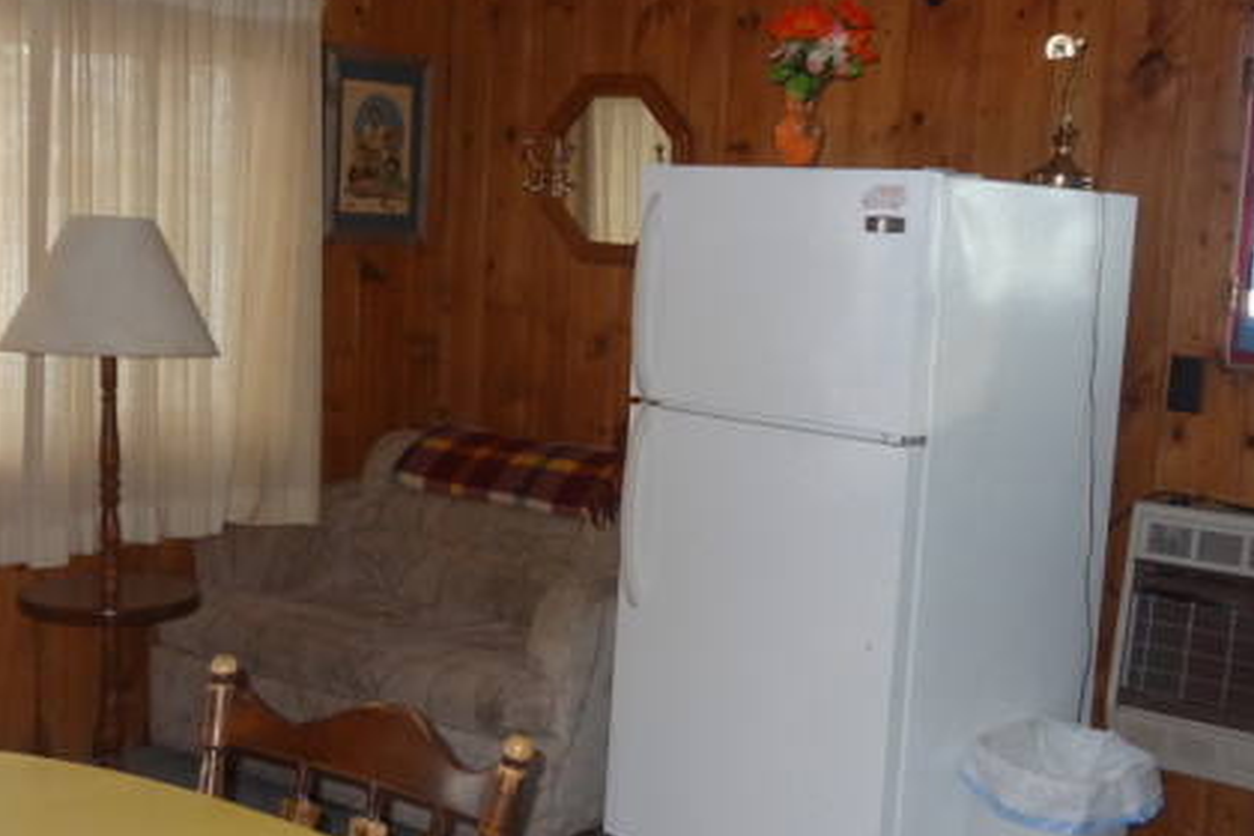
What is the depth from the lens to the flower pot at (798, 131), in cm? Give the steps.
Edges: (798, 97), (798, 167)
Real span across the view ≈ 15.3 cm
Apparent span = 167 - 97 = 70 px
Focal length ≈ 1710 px
Depth = focal length * real span / apparent span = 1710 * 15.3 / 70 = 373.8 cm
